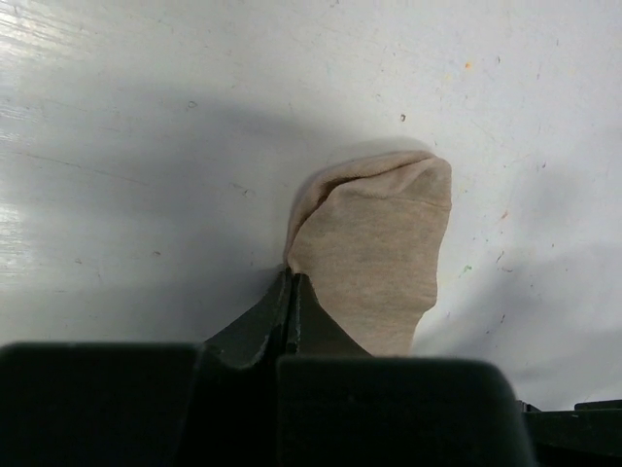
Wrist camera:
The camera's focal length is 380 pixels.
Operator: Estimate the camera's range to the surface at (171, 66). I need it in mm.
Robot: 110 millimetres from the camera.
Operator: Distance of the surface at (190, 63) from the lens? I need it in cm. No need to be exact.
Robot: The surface at (190, 63) sits about 11 centimetres away.
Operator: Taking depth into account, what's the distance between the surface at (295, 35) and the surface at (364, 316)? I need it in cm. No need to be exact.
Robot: They're about 12 centimetres apart.
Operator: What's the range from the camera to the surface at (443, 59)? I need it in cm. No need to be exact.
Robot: Depth: 16 centimetres.
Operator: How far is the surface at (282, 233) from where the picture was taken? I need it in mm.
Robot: Its depth is about 146 millimetres.
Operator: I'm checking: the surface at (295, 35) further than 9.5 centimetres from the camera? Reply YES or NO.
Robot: YES
